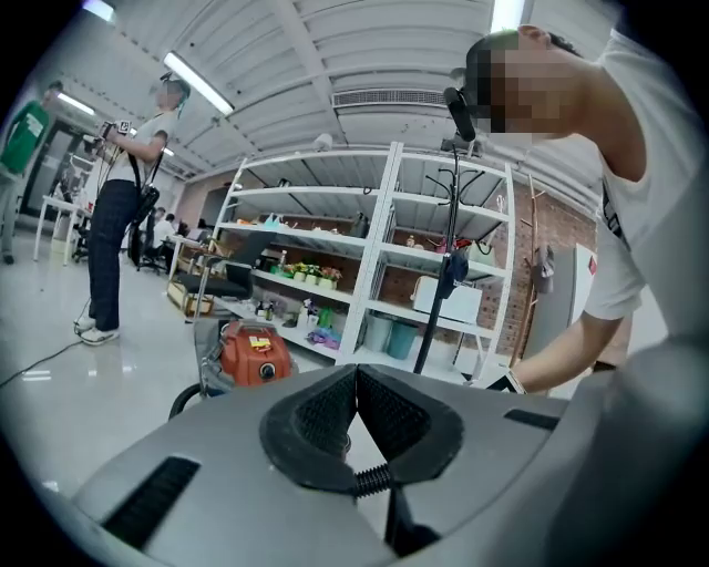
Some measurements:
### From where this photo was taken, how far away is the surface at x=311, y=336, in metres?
1.299 metres

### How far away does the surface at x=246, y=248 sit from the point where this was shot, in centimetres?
135.1 centimetres

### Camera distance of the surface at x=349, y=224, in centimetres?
195.7 centimetres

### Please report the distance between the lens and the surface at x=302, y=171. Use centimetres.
175.9 centimetres

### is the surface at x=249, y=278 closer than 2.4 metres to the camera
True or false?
true

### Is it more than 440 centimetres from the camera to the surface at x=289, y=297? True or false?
false

